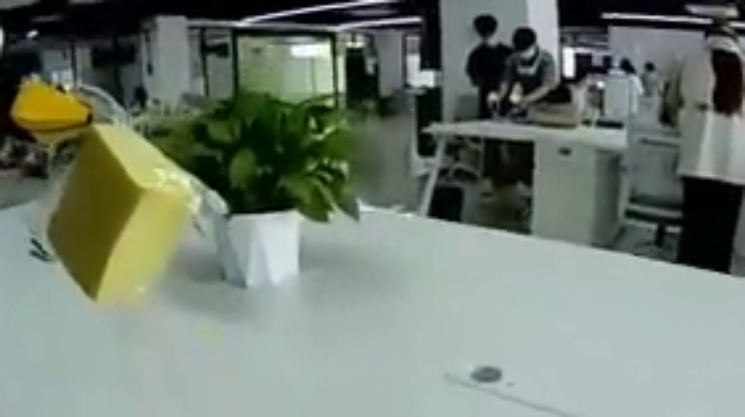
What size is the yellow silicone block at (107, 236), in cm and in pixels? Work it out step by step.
True size ≈ 8.9 cm
Edges: (82, 288), (153, 146)
Size in pixels = √((153 − 82)² + (288 − 146)²) = 159 px
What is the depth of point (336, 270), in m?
0.98
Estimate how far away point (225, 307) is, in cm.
85.5
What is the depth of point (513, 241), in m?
1.10
